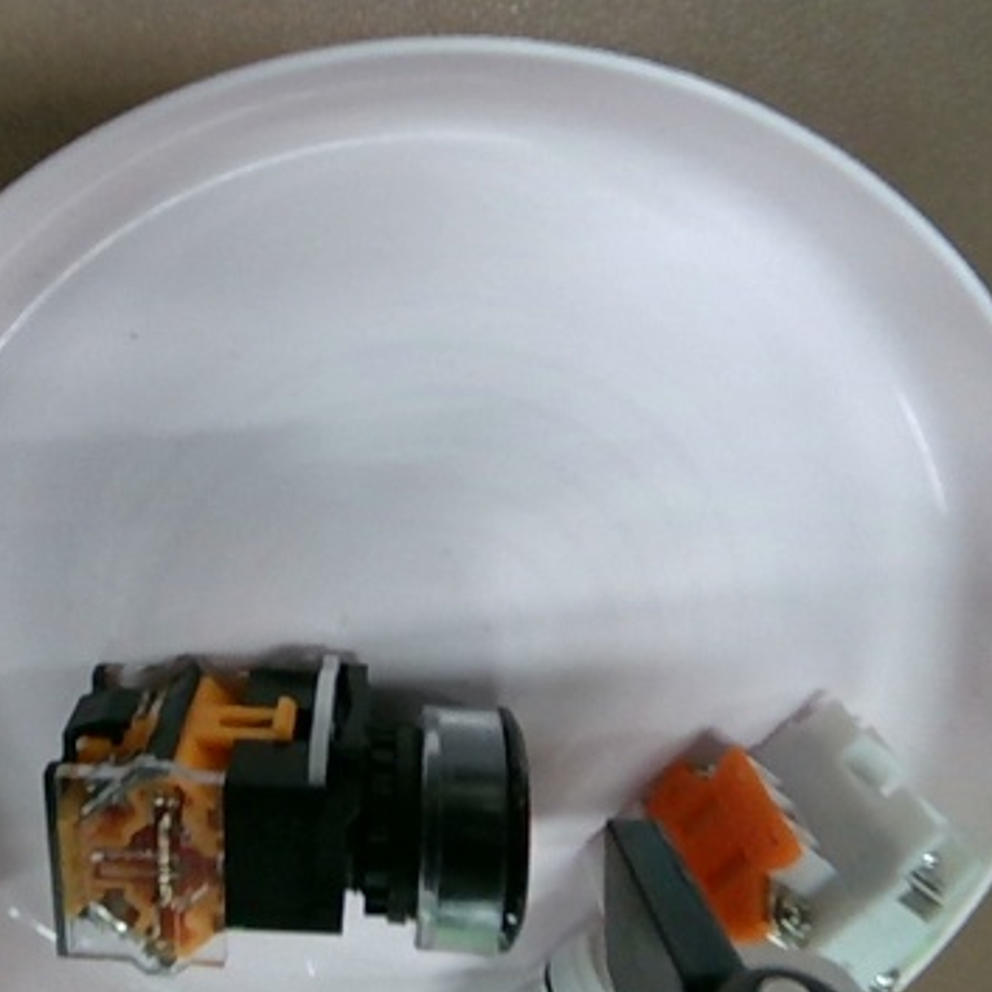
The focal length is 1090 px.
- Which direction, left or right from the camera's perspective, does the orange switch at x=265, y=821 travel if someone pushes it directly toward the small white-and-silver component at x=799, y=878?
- right
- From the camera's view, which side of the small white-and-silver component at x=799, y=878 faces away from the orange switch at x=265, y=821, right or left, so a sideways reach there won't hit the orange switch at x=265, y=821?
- right
